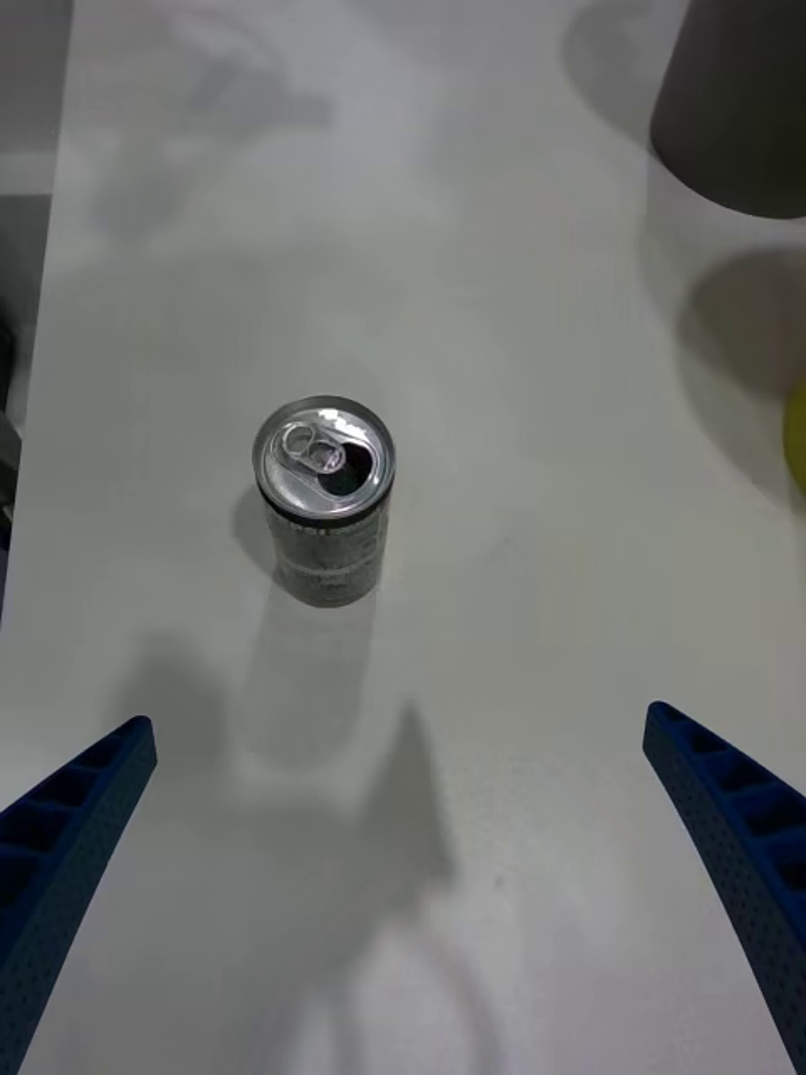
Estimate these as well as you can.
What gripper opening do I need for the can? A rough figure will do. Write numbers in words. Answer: Five centimetres.
